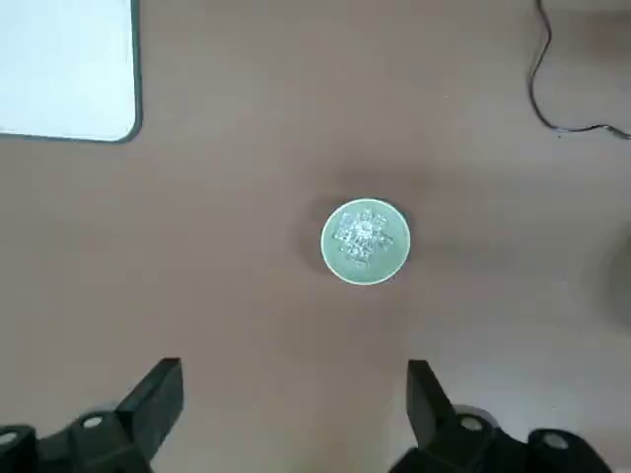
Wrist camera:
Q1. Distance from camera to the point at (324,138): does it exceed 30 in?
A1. no

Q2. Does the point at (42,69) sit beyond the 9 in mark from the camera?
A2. yes

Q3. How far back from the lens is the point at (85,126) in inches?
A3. 20.7

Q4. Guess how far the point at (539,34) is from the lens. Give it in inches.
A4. 19.8

